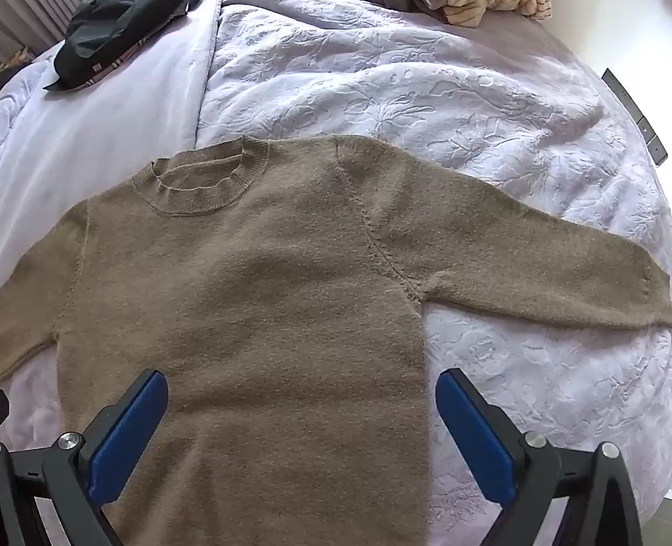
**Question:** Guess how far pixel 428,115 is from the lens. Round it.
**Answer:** 0.34 m

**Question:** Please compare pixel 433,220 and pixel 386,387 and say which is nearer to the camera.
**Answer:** Pixel 386,387

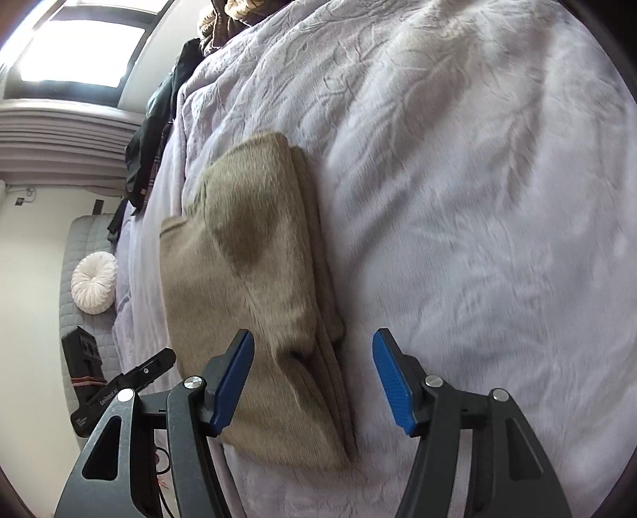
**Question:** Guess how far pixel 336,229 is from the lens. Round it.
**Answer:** 0.15 m

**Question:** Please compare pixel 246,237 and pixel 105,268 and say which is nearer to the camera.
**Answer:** Pixel 246,237

